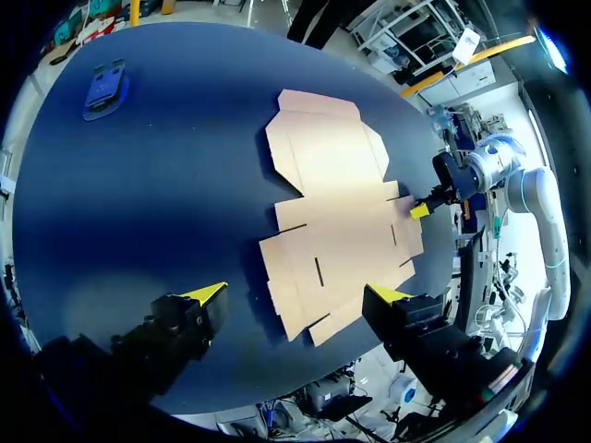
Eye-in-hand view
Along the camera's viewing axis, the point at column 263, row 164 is 24 centimeters out.
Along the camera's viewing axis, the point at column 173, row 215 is 18 centimeters out.
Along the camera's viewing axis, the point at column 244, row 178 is 23 centimeters out.
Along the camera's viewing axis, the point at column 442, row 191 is 34 centimeters out.
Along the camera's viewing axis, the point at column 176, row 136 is 19 centimeters out.
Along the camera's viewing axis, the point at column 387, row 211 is 35 centimeters out.
